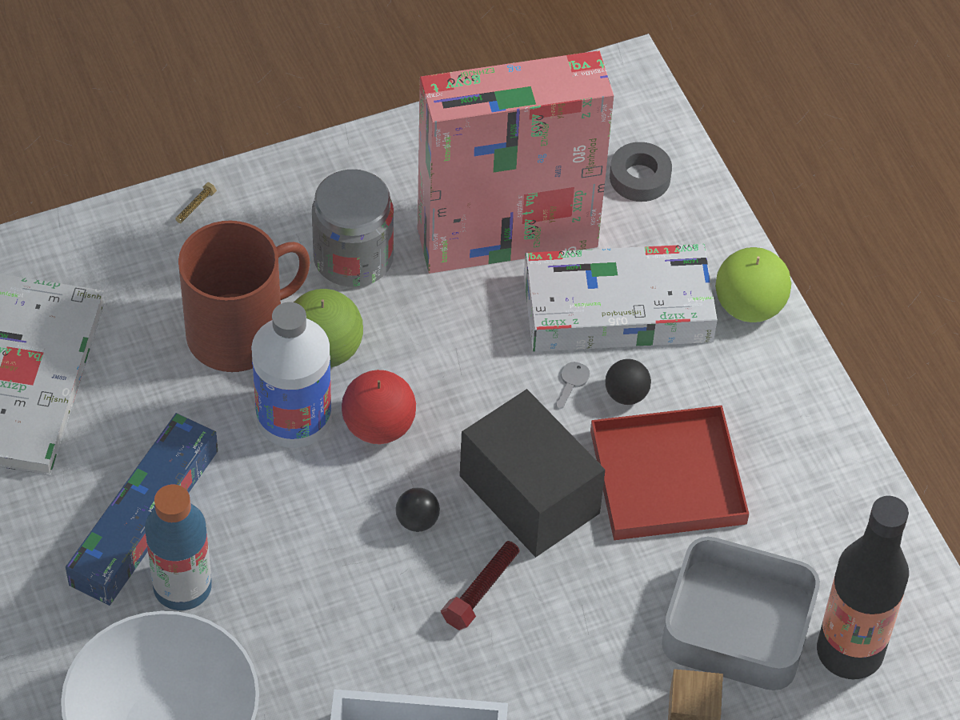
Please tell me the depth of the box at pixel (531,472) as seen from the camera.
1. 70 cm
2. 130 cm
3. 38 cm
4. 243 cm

4

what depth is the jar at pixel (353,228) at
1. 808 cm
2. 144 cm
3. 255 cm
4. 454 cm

3

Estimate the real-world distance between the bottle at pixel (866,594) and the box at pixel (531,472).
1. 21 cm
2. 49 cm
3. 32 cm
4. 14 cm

3

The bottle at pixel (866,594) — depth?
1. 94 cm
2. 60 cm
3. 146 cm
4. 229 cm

4

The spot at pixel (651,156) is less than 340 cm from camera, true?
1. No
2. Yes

2

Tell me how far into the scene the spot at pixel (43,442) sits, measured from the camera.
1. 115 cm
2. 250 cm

2

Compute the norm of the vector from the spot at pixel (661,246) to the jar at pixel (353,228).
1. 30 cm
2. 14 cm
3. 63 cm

1

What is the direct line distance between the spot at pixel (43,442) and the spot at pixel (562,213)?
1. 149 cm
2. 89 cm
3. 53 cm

3

